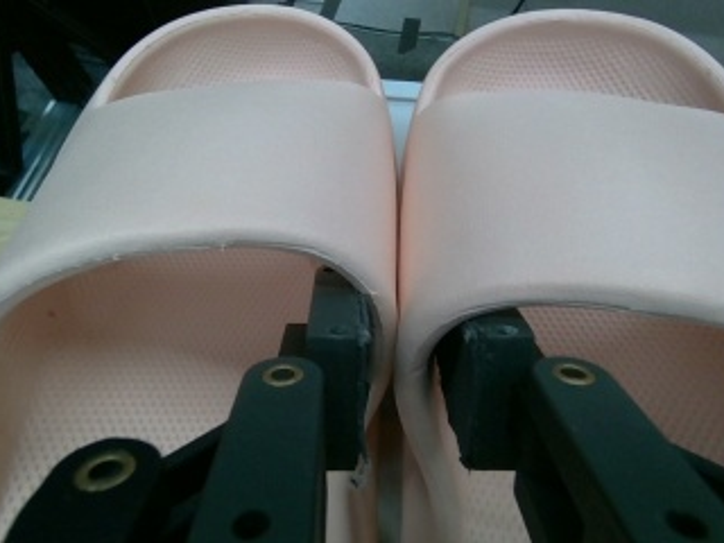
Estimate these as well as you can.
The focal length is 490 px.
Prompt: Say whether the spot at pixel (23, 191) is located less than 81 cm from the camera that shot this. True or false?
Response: false

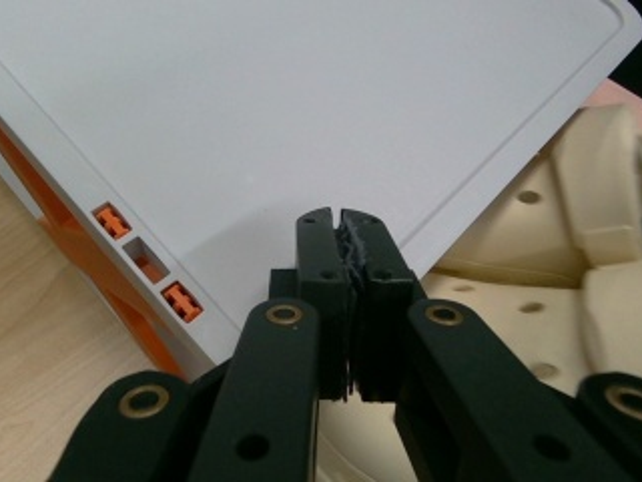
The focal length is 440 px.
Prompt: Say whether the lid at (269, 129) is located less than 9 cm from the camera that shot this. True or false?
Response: false

